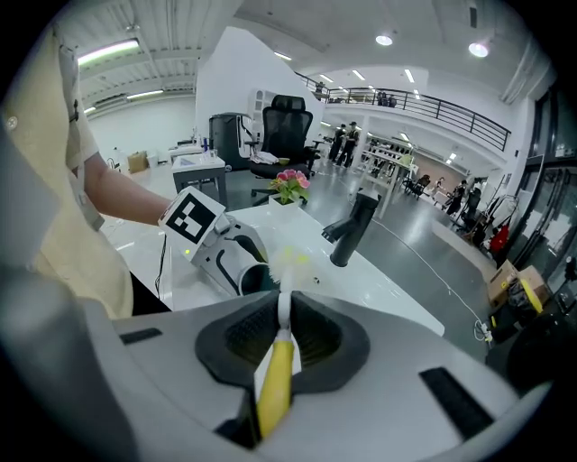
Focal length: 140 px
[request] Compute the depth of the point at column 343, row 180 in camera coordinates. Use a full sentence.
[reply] The range from the camera to the point at column 343, row 180 is 113.7 in.
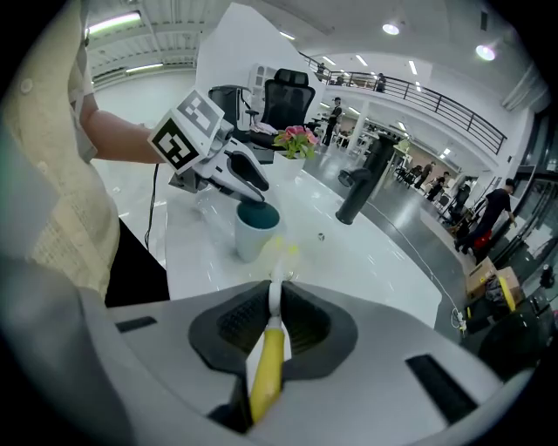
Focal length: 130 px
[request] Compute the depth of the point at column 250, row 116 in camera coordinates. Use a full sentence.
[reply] The range from the camera to the point at column 250, row 116 is 38.9 in.
